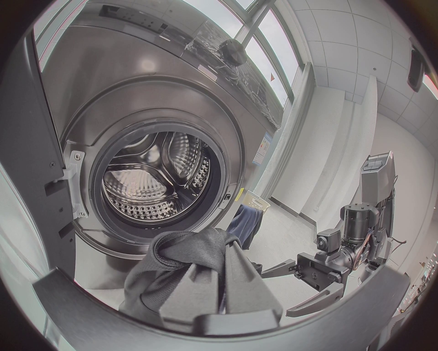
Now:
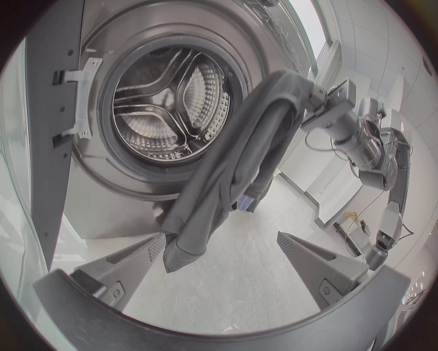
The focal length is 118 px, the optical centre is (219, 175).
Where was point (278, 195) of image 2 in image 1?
[272, 224]
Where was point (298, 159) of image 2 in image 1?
[287, 184]
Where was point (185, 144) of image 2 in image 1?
[174, 193]
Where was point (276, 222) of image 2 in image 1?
[274, 254]
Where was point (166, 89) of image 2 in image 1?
[152, 147]
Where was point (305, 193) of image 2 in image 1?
[300, 215]
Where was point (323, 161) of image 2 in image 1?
[312, 181]
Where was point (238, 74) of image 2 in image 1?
[212, 146]
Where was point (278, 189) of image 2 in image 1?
[272, 217]
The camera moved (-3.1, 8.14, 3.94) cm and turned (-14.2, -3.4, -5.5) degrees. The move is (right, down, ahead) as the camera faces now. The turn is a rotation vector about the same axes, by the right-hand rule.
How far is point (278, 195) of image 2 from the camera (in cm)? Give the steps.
In image 1: (272, 224)
Lens distortion: too large to triangulate
Estimated depth ≈ 143.5 cm
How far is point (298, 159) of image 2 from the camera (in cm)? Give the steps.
In image 1: (287, 184)
Lens distortion: too large to triangulate
Estimated depth ≈ 196.1 cm
